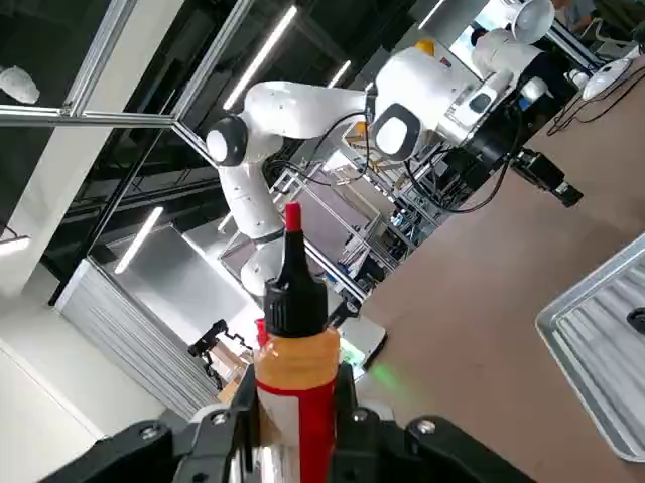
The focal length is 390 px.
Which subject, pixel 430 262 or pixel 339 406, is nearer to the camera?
pixel 339 406

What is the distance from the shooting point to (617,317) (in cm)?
40.7

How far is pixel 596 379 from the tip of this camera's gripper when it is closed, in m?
0.352

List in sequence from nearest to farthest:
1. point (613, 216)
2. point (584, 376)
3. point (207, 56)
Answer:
point (584, 376) → point (613, 216) → point (207, 56)

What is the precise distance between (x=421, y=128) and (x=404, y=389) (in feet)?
1.479

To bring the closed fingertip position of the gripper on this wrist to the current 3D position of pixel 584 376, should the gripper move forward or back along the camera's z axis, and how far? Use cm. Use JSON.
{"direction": "forward", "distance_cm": 22.8}

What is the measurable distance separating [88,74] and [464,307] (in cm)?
120.8

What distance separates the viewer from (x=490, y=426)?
448 mm

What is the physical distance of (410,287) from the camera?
119.1 centimetres

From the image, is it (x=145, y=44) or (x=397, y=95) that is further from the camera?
(x=145, y=44)

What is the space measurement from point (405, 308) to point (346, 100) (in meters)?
0.579

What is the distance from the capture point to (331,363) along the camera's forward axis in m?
0.126

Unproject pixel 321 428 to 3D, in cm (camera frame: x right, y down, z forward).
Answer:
(-0.1, 5.9, 12.4)

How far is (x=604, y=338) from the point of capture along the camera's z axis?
40.1 cm

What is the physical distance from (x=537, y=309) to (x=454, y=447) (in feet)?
1.739

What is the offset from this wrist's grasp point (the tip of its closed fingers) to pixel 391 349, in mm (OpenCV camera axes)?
(166, 193, 751)

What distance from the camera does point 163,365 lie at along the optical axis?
367.9cm

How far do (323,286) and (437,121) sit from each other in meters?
0.487

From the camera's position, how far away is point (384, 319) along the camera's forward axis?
115.9cm

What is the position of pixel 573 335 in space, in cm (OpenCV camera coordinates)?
(28.4, 10.5, 44.0)

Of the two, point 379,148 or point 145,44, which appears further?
point 145,44

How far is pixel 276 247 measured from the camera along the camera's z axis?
96.7cm

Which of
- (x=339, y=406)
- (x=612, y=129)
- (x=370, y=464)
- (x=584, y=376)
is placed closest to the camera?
(x=370, y=464)

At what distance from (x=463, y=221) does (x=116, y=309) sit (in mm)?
3454

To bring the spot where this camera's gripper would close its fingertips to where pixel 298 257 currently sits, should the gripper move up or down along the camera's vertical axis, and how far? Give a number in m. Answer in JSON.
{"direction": "up", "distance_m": 0.050}

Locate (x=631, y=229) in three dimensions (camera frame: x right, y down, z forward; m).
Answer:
(0.404, -0.018, 0.508)

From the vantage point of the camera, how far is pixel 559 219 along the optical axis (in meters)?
0.702
